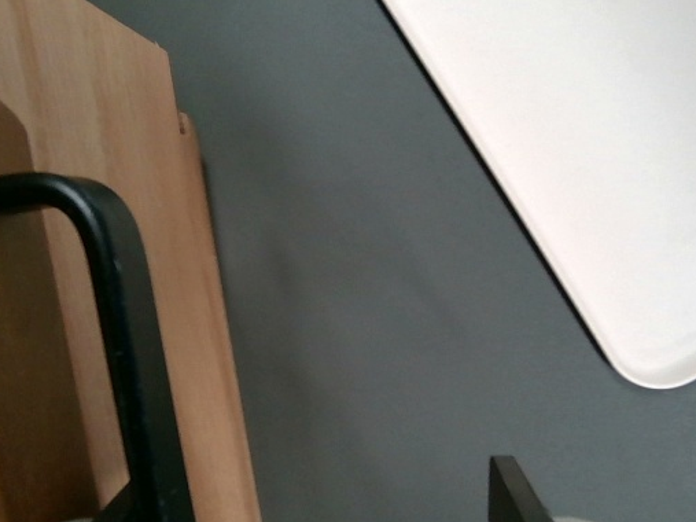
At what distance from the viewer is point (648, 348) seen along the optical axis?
1.129ft

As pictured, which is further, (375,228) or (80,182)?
(375,228)

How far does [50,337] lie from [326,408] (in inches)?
10.86

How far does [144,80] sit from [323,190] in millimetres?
173

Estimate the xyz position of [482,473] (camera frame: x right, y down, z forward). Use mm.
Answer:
(97, 154, 373)

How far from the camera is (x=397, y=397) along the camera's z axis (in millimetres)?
381

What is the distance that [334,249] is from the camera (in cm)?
38.1

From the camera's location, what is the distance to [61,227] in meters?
0.152

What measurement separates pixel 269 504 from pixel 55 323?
0.319 meters

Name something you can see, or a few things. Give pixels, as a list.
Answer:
- black wire handle (121, 339)

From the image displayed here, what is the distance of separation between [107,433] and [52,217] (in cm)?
6.4

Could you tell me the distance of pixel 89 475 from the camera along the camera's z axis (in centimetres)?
14.1

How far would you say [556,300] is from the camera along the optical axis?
1.162 ft

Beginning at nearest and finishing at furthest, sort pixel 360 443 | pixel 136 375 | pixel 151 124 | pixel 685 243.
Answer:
pixel 136 375 < pixel 151 124 < pixel 685 243 < pixel 360 443

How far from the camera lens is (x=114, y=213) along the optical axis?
119 millimetres

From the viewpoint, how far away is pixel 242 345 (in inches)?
15.79

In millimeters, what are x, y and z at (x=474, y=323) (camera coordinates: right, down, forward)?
(88, 44, 366)

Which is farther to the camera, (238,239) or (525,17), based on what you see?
(238,239)
